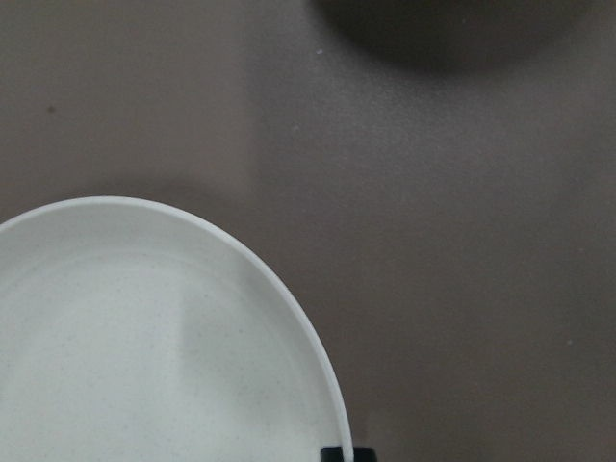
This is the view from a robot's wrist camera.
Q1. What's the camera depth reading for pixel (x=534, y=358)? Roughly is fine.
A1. Around 0.17m.

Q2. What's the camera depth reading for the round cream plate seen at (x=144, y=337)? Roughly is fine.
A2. Around 0.19m.

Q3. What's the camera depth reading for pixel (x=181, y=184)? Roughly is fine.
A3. Around 0.20m.

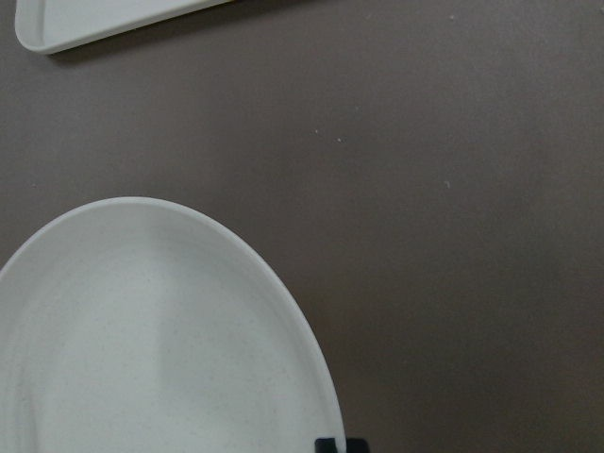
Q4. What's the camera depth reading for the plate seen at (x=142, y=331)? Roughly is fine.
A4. Around 0.22m.

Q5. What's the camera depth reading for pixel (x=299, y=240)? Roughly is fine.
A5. Around 0.24m.

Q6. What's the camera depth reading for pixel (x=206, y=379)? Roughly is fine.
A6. Around 0.21m.

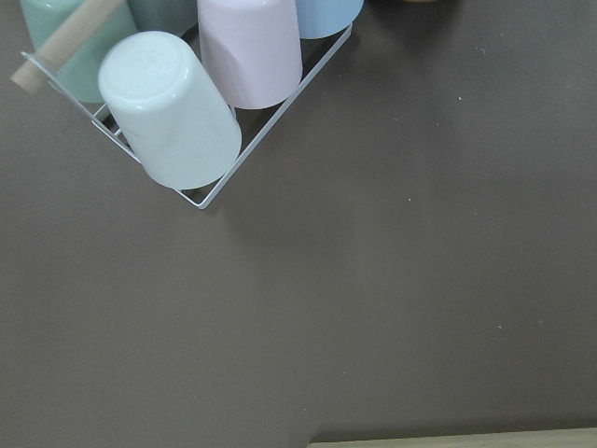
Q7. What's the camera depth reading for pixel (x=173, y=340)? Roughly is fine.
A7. Around 0.37m.

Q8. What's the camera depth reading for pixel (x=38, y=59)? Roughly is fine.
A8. Around 0.23m.

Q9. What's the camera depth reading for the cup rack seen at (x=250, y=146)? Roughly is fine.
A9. Around 0.39m.

